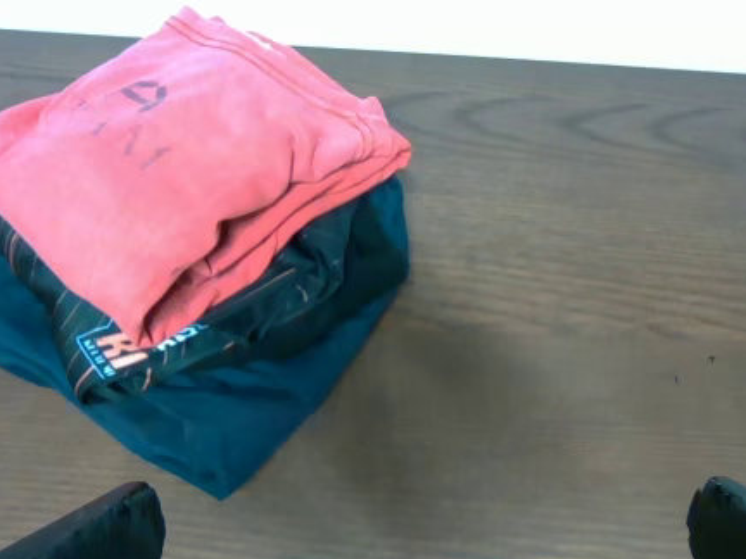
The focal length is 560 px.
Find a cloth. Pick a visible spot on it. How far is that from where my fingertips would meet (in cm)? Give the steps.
Where the fingertips would meet: at (422, 509), depth ≈ 9.5 cm
Cloth: at (208, 131), depth ≈ 32.5 cm
Forward = object depth - fingertip depth = 32.5 - 9.5 = 23.0 cm
Right of the fingertips ≈ -12.7 cm
Down from the fingertips ≈ -13.8 cm
Straight-line distance = sqrt(forward^2 + right^2 + down^2) = sqrt(23.0^2 + (-12.7)^2 + (-13.8)^2) = 29.7 cm
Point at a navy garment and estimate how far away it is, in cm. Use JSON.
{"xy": [208, 423], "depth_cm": 33.5}
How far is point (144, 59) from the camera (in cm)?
35.7
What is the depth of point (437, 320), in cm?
45.1
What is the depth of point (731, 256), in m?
0.50
